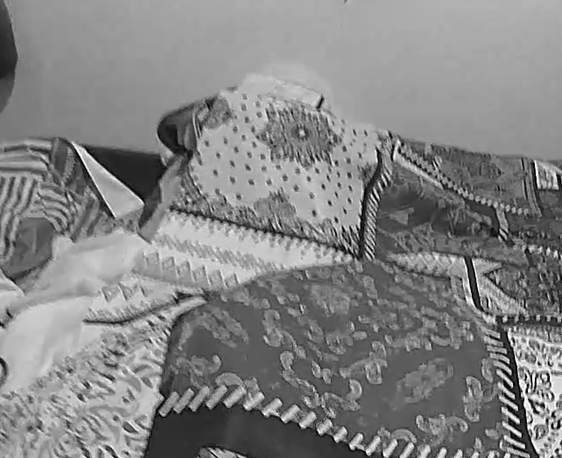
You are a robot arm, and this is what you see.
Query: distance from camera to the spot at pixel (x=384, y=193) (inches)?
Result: 27.0
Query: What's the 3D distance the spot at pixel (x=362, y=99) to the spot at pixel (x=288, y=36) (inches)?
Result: 11.1
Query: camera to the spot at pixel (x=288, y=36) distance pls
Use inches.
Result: 56.7
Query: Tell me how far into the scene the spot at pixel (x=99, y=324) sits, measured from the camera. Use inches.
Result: 16.0
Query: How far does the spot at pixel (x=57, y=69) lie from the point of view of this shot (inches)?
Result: 58.9
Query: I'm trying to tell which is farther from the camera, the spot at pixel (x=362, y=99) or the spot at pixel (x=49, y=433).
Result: spot at pixel (x=362, y=99)
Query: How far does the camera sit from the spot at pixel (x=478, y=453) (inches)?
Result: 10.8
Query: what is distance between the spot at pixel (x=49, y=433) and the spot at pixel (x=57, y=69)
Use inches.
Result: 58.5
